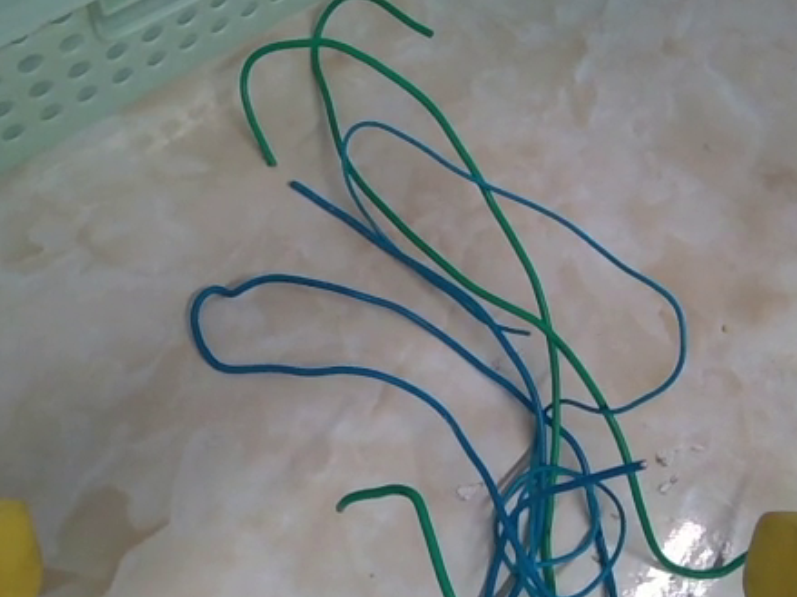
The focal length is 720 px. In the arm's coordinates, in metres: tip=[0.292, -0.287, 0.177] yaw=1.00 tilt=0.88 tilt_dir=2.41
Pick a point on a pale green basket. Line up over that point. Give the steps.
Pale green basket: pixel (93, 22)
Spot straight below the gripper: (296, 572)
Offset right in the picture ≈ -0.081 m
Offset up in the picture ≈ 0.165 m
Picture right, in the arm's axes = (cos(yaw), sin(yaw)) = (cos(1.00), sin(1.00)) = (0.540, 0.841)
Picture up, in the arm's axes = (-sin(yaw), cos(yaw)) = (-0.841, 0.540)
Move = offset right × picture right + offset up × picture up = -0.081 × (0.540, 0.841) + 0.165 × (-0.841, 0.540) = (-0.183, 0.021) m
New position = tip + move = (0.292, -0.287) + (-0.183, 0.021) = (0.109, -0.266) m
Distance to move = √((-0.183)² + 0.021²) = 0.184 m
Lined up before moving (within 0.02 m)? 0.184 ≥ 0.02, so no
